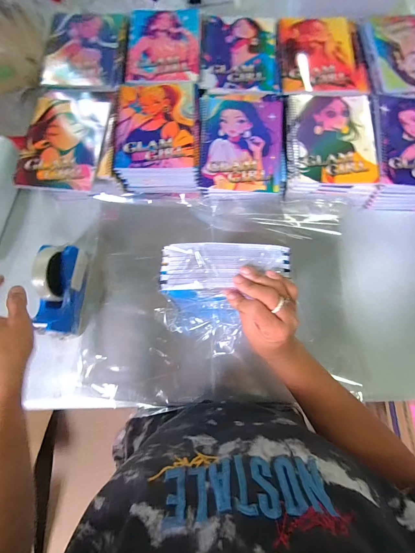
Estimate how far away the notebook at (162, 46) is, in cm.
55.0
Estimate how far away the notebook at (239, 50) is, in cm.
54.1
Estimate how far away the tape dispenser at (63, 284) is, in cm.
45.4
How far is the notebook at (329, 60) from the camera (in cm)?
53.2
